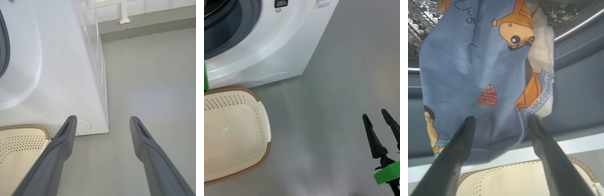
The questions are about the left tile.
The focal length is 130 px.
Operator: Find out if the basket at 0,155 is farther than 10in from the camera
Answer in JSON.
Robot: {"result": true}
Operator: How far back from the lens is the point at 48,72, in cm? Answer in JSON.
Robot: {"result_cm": 25.9}
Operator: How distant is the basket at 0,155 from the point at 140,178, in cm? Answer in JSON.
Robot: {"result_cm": 46.7}
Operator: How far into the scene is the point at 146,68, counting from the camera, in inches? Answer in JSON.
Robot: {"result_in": 24.2}
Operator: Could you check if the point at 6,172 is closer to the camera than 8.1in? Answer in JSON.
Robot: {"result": false}
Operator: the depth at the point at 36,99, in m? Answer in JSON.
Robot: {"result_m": 0.318}
